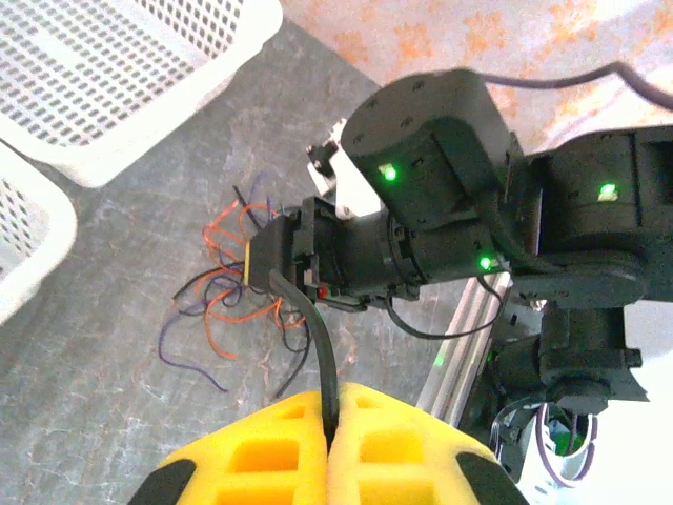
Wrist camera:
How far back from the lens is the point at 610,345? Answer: 29.4cm
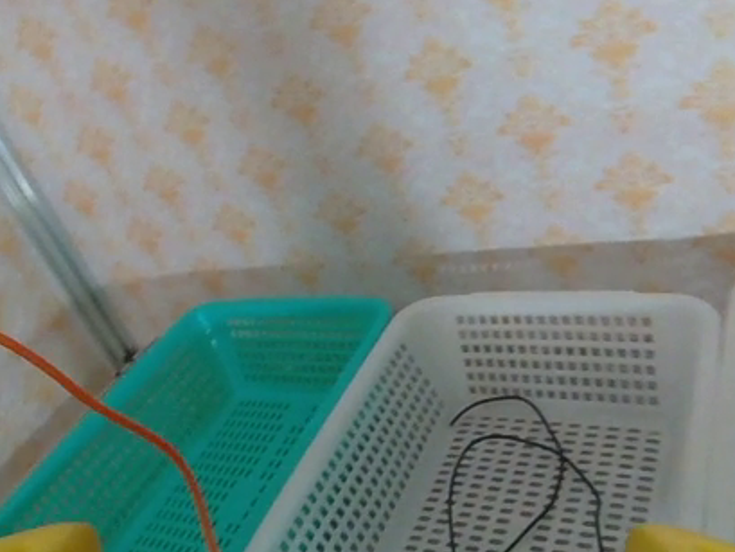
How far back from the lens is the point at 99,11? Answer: 69.6cm
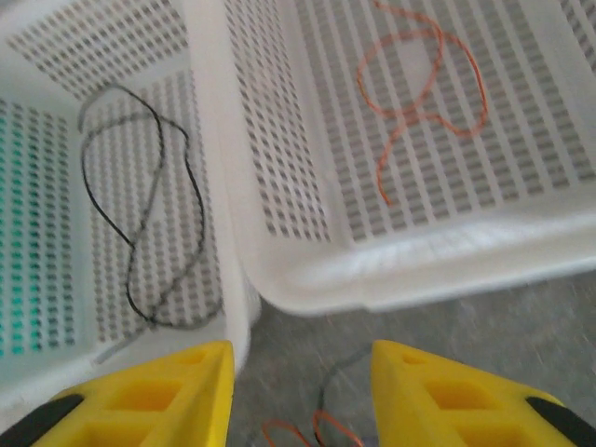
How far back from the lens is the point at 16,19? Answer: 32.7cm
